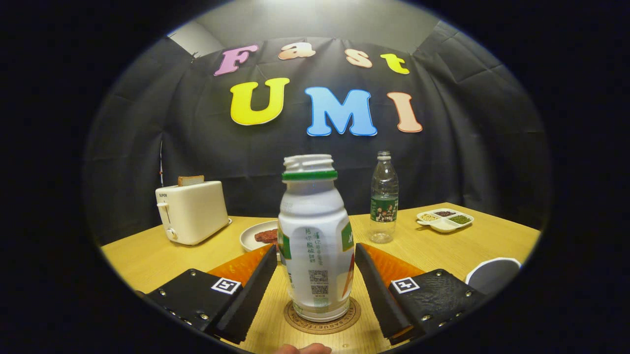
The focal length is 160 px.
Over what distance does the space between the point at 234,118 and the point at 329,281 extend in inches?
29.15

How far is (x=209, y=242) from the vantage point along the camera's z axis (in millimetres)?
276

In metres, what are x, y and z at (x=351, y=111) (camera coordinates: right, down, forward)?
(0.139, -0.356, 0.623)

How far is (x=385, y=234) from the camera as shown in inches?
12.12

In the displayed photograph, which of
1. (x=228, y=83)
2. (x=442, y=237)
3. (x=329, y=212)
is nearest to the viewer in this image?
(x=329, y=212)

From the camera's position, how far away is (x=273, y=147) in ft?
2.005

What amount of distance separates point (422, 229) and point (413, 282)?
0.353 meters

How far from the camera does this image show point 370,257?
0.357 ft

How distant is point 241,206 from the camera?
614mm

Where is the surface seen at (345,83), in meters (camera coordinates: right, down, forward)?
(0.126, -0.540, 0.615)

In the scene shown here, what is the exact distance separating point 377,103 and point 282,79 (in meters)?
0.462

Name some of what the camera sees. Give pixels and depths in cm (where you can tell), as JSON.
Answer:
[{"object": "coaster", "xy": [344, 322]}, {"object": "bottle", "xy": [315, 246], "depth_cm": 9.6}]

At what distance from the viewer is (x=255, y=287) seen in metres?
0.075

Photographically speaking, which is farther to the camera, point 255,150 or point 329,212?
point 255,150

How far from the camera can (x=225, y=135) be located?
0.583 metres

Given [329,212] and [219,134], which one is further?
[219,134]

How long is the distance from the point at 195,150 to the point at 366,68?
3.174 feet

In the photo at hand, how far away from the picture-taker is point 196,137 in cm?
55.8
